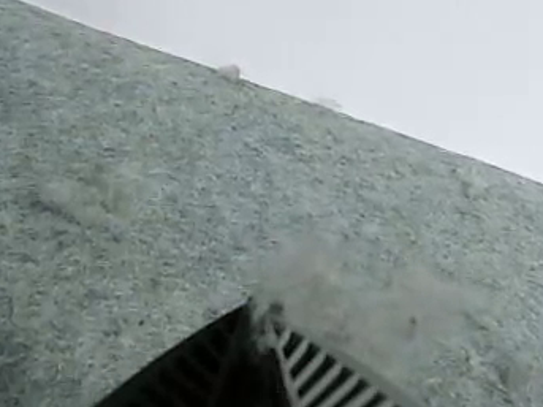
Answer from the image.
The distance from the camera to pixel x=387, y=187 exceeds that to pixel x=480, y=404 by 112 mm.
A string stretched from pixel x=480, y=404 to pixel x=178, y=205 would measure 150 mm.
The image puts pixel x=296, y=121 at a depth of 411 mm.
